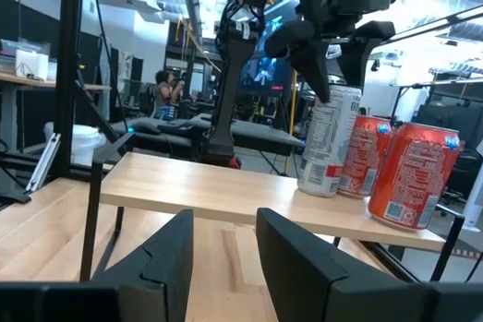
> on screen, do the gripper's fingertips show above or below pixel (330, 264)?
above
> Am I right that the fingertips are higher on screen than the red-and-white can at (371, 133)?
no
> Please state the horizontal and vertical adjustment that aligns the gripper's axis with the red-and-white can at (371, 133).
right 21.1 centimetres / down 3.9 centimetres
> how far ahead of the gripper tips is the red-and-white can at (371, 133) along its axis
28.2 centimetres
